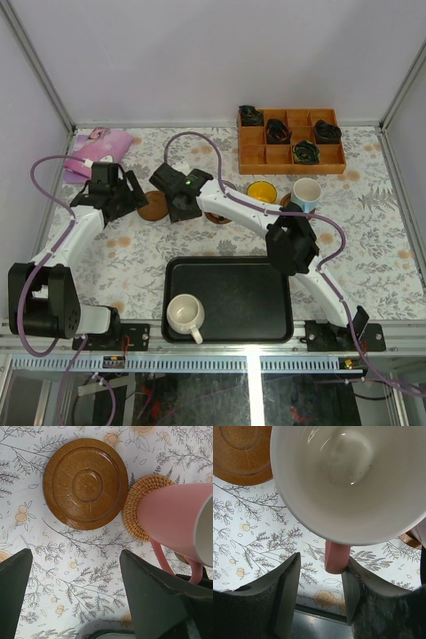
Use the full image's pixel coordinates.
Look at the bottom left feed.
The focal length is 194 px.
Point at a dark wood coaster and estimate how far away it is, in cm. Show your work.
Position in the image: (85, 483)
Endpoints: (54, 453), (116, 515)
Apparent span = √((116 - 54)² + (515 - 453)²) = 88 px
Real span ≈ 10.8 cm
Distance from the camera = focal length · real span / apparent span = 194 · 10.8 / 88 = 23.8 cm
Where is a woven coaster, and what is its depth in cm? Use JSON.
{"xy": [132, 507], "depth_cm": 26.3}
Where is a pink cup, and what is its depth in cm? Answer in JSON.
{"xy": [178, 525], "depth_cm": 18.5}
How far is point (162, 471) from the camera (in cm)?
27.5
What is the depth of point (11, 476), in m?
0.21
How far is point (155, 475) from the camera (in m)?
0.27
